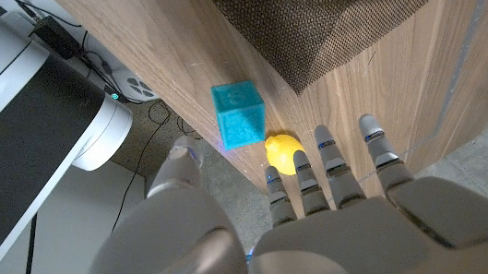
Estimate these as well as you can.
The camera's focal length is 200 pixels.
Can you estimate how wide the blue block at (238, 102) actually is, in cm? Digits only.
5.5
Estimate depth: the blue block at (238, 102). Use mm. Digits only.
242
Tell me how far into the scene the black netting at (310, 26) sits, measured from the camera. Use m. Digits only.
0.254
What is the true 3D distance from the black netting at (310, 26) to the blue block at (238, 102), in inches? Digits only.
5.0
